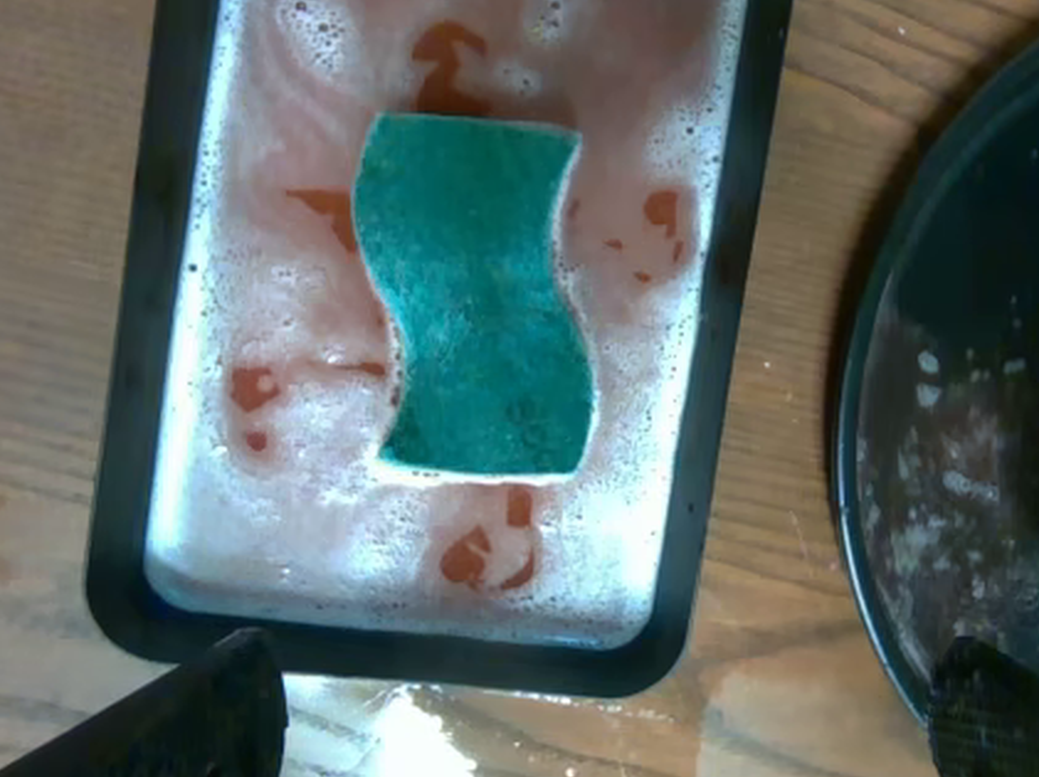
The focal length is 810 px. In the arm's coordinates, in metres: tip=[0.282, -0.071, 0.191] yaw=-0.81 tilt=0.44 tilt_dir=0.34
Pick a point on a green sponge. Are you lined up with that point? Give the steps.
Green sponge: at (462, 181)
Where the gripper would land: (501, 460)
Offset right in the picture ≈ -0.014 m
Offset up in the picture ≈ 0.093 m
Picture right, in the arm's axes = (cos(yaw), sin(yaw)) = (cos(-0.81), sin(-0.81)) = (0.689, -0.724)
Picture up, in the arm's axes = (-sin(yaw), cos(yaw)) = (0.724, 0.689)
Move = offset right × picture right + offset up × picture up = -0.014 × (0.689, -0.724) + 0.093 × (0.724, 0.689) = (0.058, 0.074) m
Target = tip + move = (0.282, -0.071) + (0.058, 0.074) = (0.340, 0.003) m
Length of the move = √(0.058² + 0.074²) = 0.094 m
Lined up (within 0.02 m)? 0.094 ≥ 0.02, so no
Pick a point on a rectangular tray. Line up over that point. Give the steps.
Rectangular tray: at (166, 635)
Where the gripper would land: (501, 460)
Offset right in the picture ≈ -0.106 m
Offset up in the picture ≈ -0.053 m
Picture right, in the arm's axes = (cos(yaw), sin(yaw)) = (cos(-0.81), sin(-0.81)) = (0.689, -0.724)
Picture up, in the arm's axes = (-sin(yaw), cos(yaw)) = (0.724, 0.689)
Move = offset right × picture right + offset up × picture up = -0.106 × (0.689, -0.724) + (-0.053) × (0.724, 0.689) = (-0.111, 0.040) m
Target = tip + move = (0.282, -0.071) + (-0.111, 0.040) = (0.171, -0.031) m
Length of the move = √((-0.111)² + 0.040²) = 0.118 m
Lined up before moving (within 0.02 m)? 0.118 ≥ 0.02, so no
